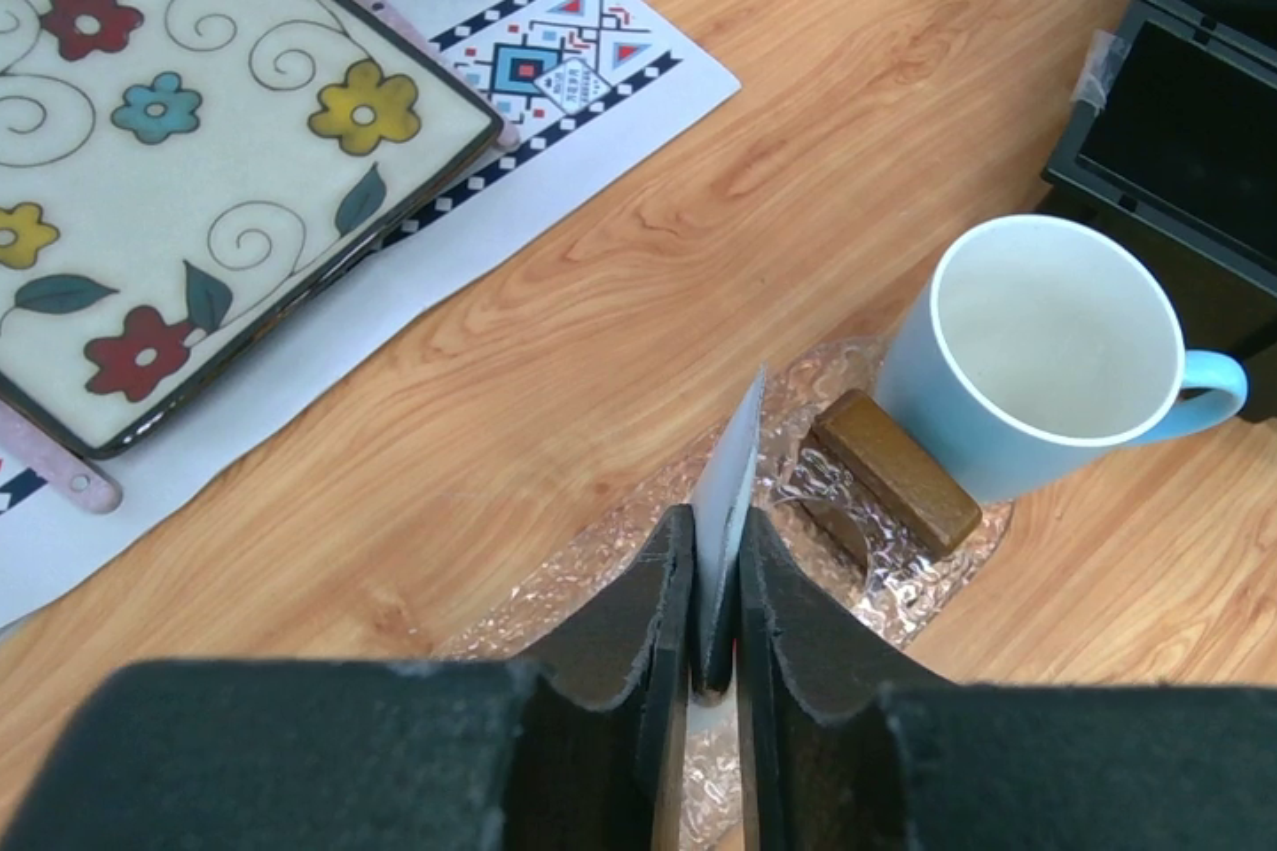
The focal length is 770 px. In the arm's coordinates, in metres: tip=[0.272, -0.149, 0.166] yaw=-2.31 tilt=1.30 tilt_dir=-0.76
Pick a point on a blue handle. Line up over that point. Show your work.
Blue handle: at (1212, 371)
Spot straight below the gripper: (681, 641)
Offset right in the image ≈ 0.166 m
Offset up in the image ≈ 0.074 m
Image right, in the arm's axes = (cos(yaw), sin(yaw)) = (cos(-2.31), sin(-2.31)) = (-0.674, -0.739)
Image up, in the arm's axes = (-sin(yaw), cos(yaw)) = (0.739, -0.674)
Move = offset right × image right + offset up × image up = 0.166 × (-0.674, -0.739) + 0.074 × (0.739, -0.674) = (-0.057, -0.173) m
Target = tip + move = (0.272, -0.149) + (-0.057, -0.173) = (0.215, -0.322) m
Distance to move = √((-0.057)² + (-0.173)²) = 0.182 m
Already lined up (within 0.02 m)? 0.182 ≥ 0.02, so no
